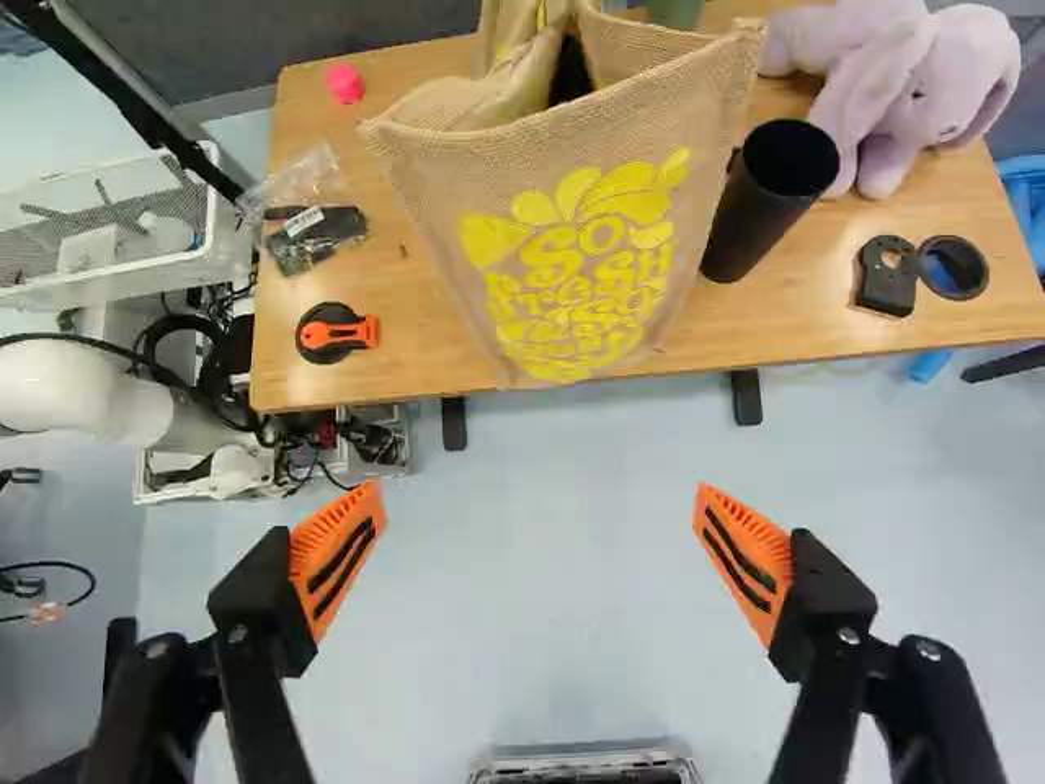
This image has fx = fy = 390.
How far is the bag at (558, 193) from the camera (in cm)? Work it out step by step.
Real size ~ 22.1 cm
Edges: (385, 173), (712, 212)
Size in the image = sqrt((712 - 385)**2 + (212 - 173)**2) = 329 px
Depth = focal length * real size / size in the image = 390 * 22.1 / 329 = 26.2 cm
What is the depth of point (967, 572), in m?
1.007
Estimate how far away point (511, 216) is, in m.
0.237
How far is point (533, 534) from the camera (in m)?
1.131
